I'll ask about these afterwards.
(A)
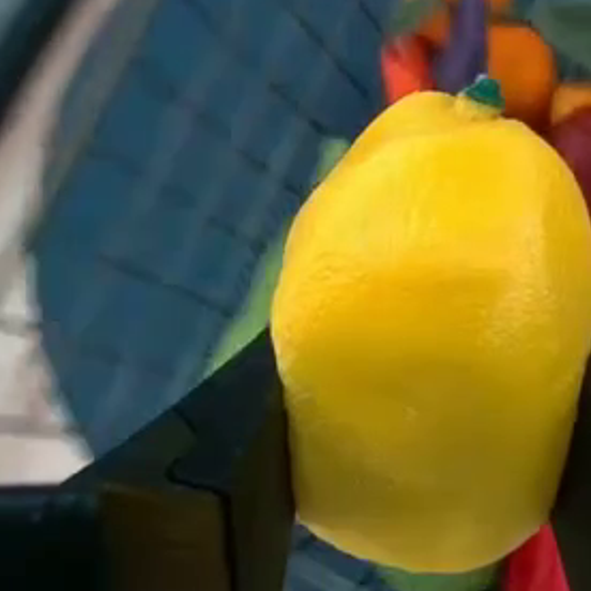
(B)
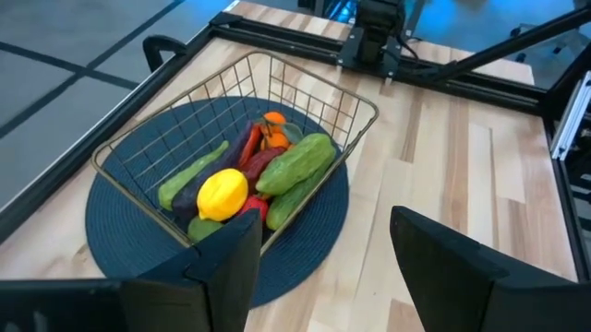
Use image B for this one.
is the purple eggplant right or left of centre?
Left.

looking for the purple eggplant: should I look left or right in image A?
Right.

